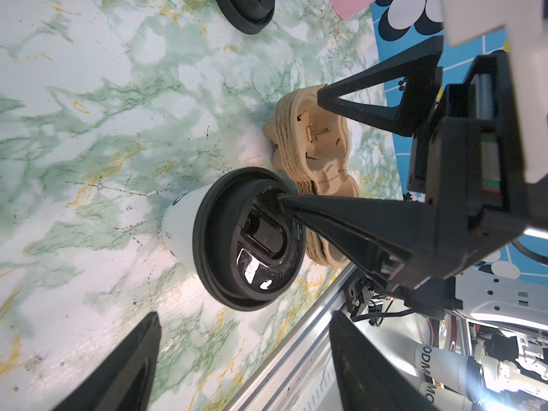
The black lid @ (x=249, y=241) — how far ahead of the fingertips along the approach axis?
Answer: 51 mm
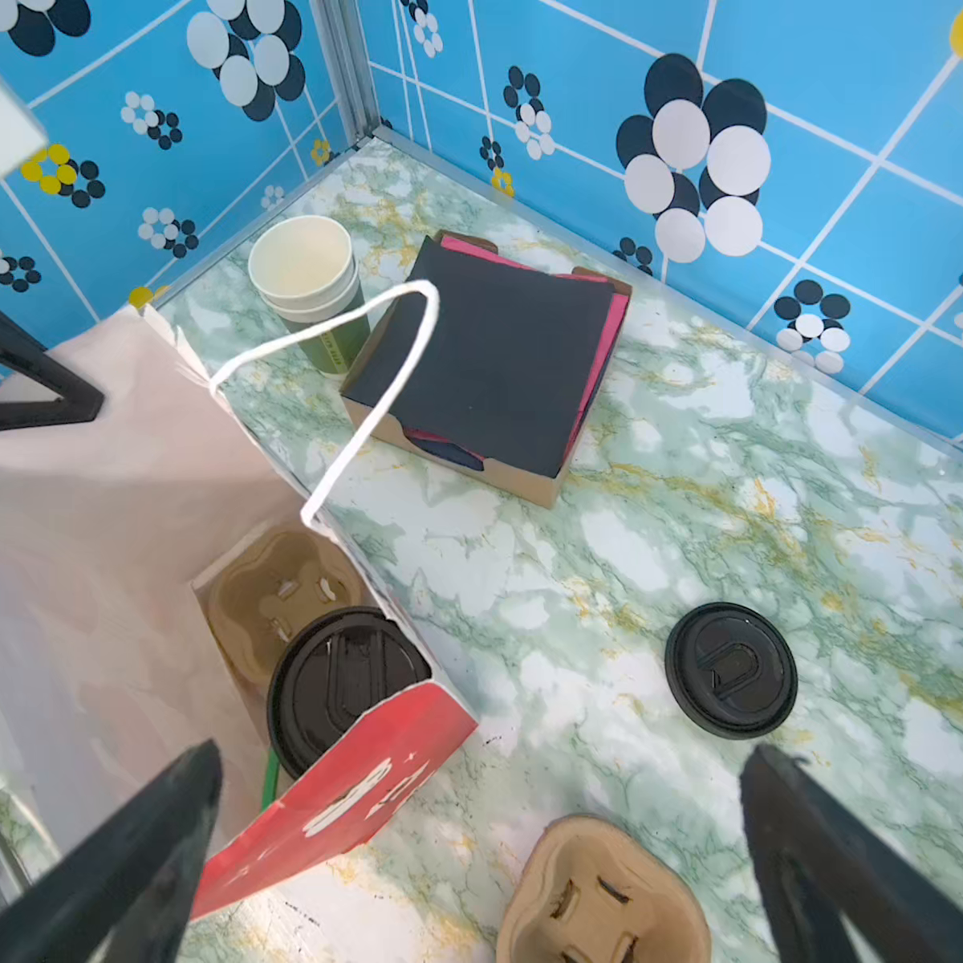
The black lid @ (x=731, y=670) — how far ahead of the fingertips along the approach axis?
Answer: 226 mm
